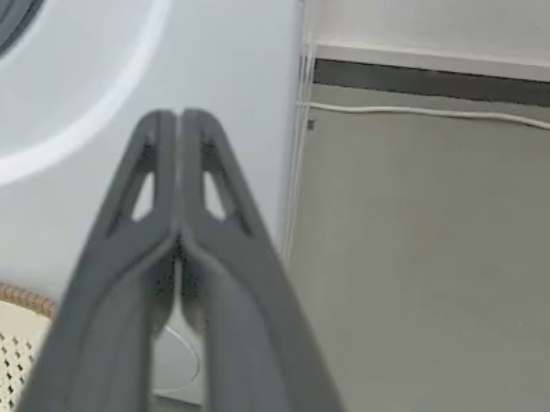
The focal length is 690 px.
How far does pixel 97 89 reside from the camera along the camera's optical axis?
409mm

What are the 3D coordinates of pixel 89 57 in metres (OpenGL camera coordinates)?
(-0.113, 0.090, -0.396)

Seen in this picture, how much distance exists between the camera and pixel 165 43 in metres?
0.361

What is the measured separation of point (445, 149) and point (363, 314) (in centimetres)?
29.0

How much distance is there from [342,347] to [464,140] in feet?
1.199

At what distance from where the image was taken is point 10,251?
509 mm

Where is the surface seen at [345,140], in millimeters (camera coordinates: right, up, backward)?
(90, 89, -921)

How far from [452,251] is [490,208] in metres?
0.089

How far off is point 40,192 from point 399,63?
24.92 inches

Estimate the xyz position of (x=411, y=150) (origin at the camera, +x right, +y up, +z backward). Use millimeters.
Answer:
(173, 76, -915)

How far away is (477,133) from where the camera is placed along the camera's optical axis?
3.085 ft

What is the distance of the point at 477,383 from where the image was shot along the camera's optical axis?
692mm

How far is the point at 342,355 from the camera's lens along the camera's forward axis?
0.701 m

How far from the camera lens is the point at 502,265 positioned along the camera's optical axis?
0.792 m

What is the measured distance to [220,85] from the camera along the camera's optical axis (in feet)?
1.229

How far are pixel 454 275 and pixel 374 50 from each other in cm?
34.0

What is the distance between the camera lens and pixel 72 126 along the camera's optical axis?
0.430 m

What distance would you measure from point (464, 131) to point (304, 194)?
25.1cm
